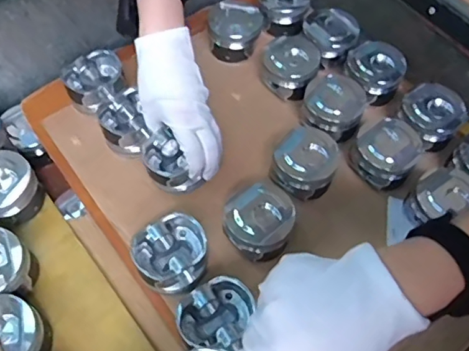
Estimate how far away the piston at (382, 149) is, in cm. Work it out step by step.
Opposite edges: (409, 125), (362, 178)
Actual size ≈ 9.5 cm
Apparent size = √((409 − 362)² + (178 − 125)²) = 71 px
Focal length ≈ 480 px
Depth = focal length × actual size ÷ apparent size = 480 × 9.5 ÷ 71 = 64.2 cm
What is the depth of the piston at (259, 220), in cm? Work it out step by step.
Opposite edges: (260, 180), (260, 262)
Actual size ≈ 10.1 cm
Apparent size = 262 − 180 = 82 px
Depth = focal length × actual size ÷ apparent size = 480 × 10.1 ÷ 82 = 59.1 cm
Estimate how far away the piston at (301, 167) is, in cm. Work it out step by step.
Opposite edges: (324, 132), (287, 192)
Actual size ≈ 9.3 cm
Apparent size = √((324 − 287)² + (192 − 132)²) = 70 px
Depth = focal length × actual size ÷ apparent size = 480 × 9.3 ÷ 70 = 63.8 cm
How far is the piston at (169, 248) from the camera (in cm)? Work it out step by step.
Opposite edges: (172, 212), (172, 294)
Actual size ≈ 9.8 cm
Apparent size = 294 − 212 = 82 px
Depth = focal length × actual size ÷ apparent size = 480 × 9.8 ÷ 82 = 57.4 cm
